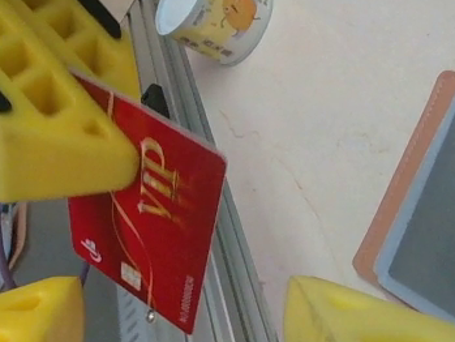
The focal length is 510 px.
Would `dist(the red VIP credit card near (154,223)) > dist(the small can near (213,1))` evaluate to true, with dist measured from the camera? -> no
Would shoving the red VIP credit card near (154,223) rightward bring it closer to the middle of the picture? -> yes
Zoomed in at the top of this image and scrolling down, which of the small can near (213,1) or the red VIP credit card near (154,223) comes into view first? -> the small can
Turn the image upside down: which of the red VIP credit card near (154,223) or the small can near (213,1) would now appear higher? -> the red VIP credit card
